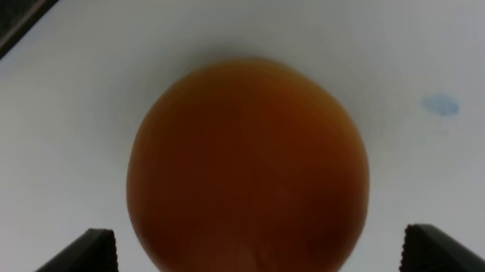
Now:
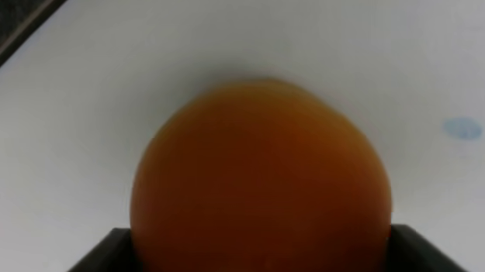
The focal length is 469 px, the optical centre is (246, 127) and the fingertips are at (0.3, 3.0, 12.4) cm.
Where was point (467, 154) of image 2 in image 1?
[445, 129]
